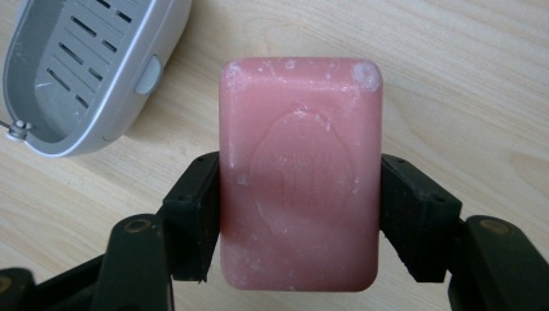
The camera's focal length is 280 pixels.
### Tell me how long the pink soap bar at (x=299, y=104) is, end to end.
Somewhere around 0.070 m.

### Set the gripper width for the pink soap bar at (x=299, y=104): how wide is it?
Just about 0.048 m.

